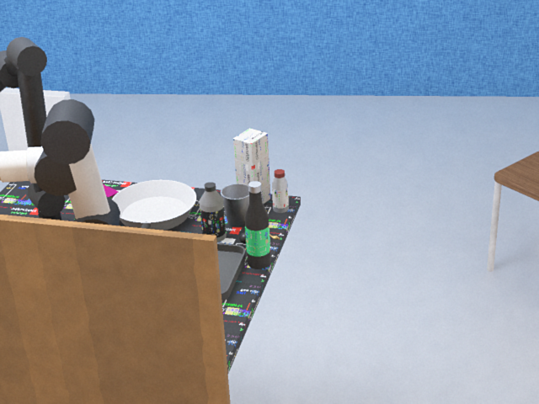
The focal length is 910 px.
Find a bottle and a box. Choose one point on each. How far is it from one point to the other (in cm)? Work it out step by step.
Bottle: at (212, 213), depth: about 238.0 cm
Box: at (253, 160), depth: about 249.1 cm
Gap in the image plane: about 17.7 cm
Depth gap = 249.1 - 238.0 = 11.1 cm
Straight-line distance = sqrt(gap in the image plane^2 + depth gap^2) = sqrt(17.7^2 + 11.1^2) = 20.9 cm
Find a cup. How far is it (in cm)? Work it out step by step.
Position in the image: (236, 204)
Edge pixels: (234, 183), (234, 226)
Apparent span = 226 - 183 = 43 px
Actual span: about 12.0 cm
Distance from the camera = focal length * actual span / apparent span = 910 * 12.0 / 43 = 254.0 cm
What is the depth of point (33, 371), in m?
2.08
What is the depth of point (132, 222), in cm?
245.9
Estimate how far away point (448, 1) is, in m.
5.18
